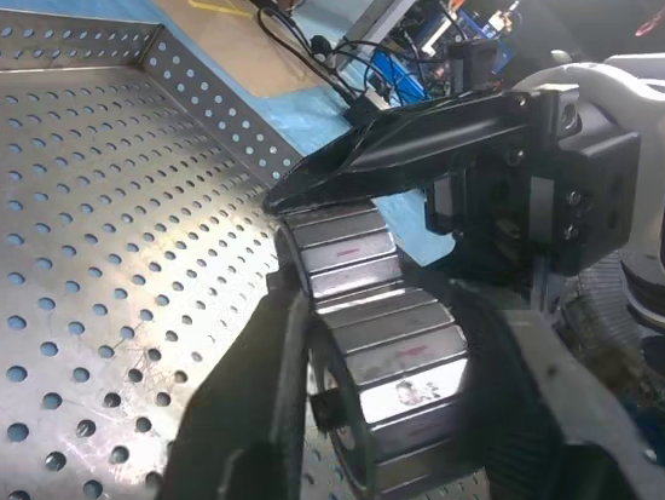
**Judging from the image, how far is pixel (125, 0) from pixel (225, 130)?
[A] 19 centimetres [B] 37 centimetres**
A

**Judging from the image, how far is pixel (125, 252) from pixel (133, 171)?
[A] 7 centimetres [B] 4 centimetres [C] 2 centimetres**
A

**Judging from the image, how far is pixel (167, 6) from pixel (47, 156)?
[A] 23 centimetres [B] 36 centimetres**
B

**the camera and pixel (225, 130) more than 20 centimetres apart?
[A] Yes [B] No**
A

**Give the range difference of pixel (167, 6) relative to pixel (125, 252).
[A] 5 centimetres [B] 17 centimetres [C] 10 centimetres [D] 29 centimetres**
D

